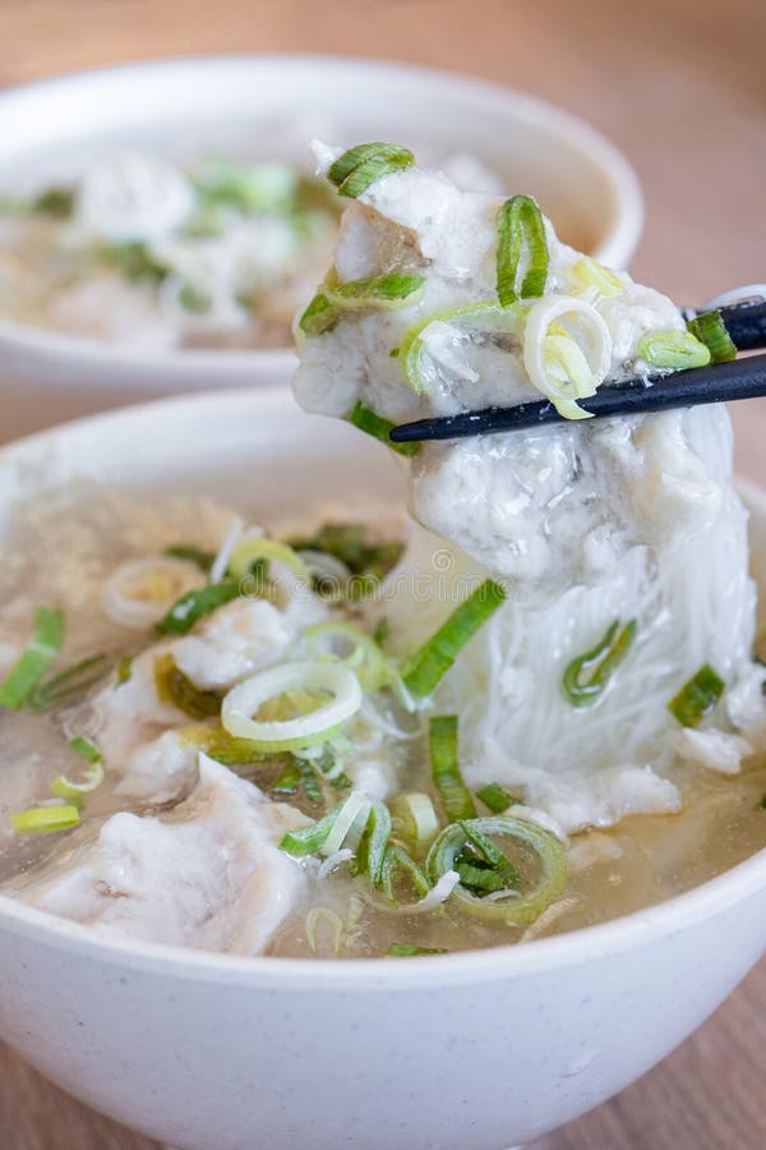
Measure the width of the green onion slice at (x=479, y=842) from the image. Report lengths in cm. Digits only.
2.2
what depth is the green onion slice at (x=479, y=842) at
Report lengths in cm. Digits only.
33.4
